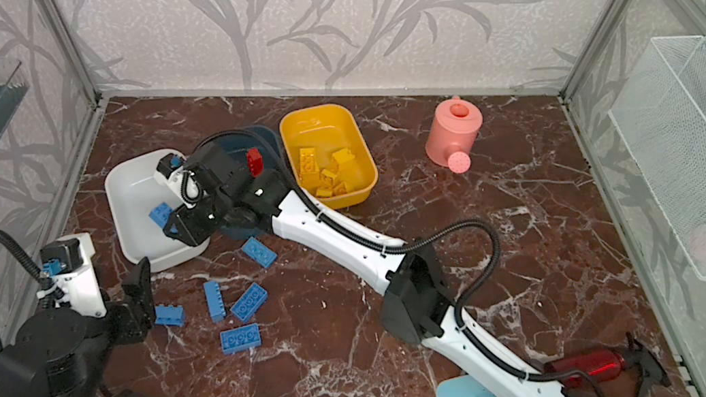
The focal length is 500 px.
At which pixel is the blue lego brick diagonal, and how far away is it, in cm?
(253, 297), 88.6 cm
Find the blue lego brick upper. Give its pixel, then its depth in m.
(262, 252), 0.959 m
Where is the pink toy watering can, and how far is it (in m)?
(457, 121), 1.022 m
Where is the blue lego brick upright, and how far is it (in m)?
(212, 287), 0.894 m
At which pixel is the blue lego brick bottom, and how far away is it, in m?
(242, 338), 0.845 m
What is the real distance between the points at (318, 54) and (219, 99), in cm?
26.6
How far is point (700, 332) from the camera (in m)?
0.872
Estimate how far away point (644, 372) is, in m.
0.810
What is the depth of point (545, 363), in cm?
81.9
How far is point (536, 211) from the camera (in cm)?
102.1
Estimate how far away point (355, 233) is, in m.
0.652
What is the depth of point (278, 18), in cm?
111.6
